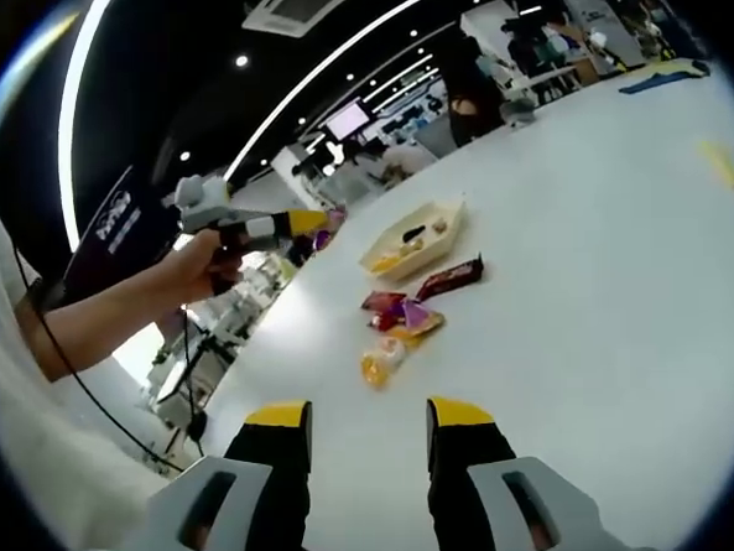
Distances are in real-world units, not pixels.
how far between the point at (555, 130) and the point at (441, 306)
Around 57.1 centimeters.
Let me know the depth of the point at (391, 484).
Around 14.9 centimeters.
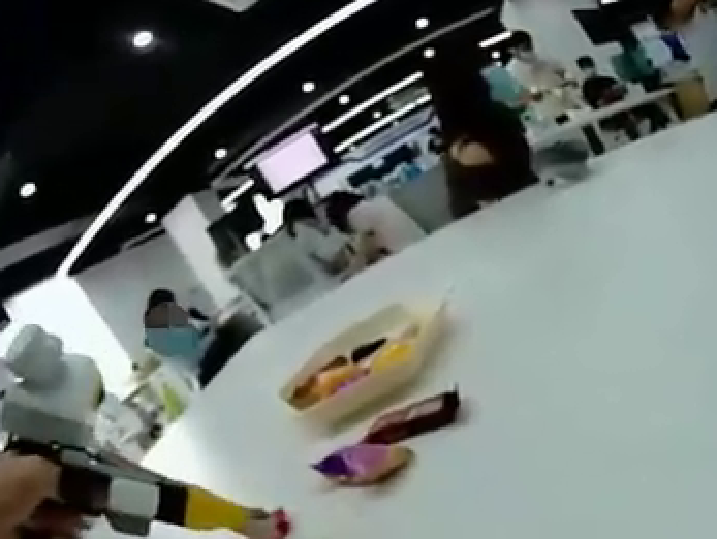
how far between the point at (480, 445) and the point at (277, 399)
Around 40.4 centimeters.
Let me know the depth of the point at (337, 11).
Around 352.0 centimeters.
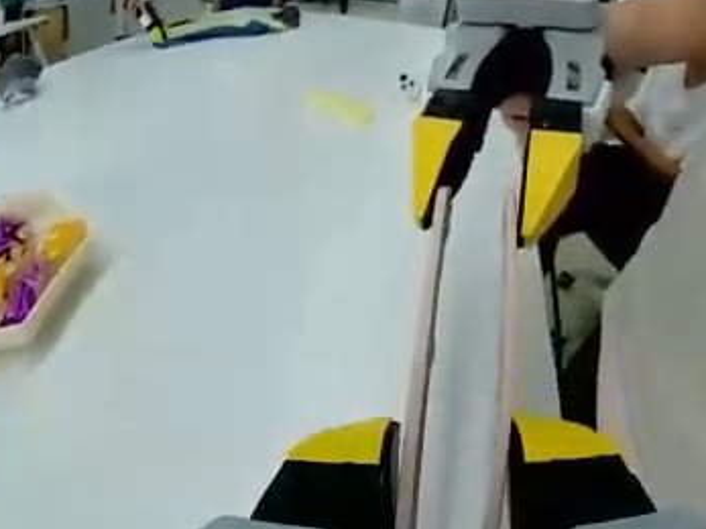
how far between the point at (106, 355) and the point at (269, 226)
Around 19.0 centimeters.
Let me know the depth of the point at (239, 220).
Around 39.7 centimeters.
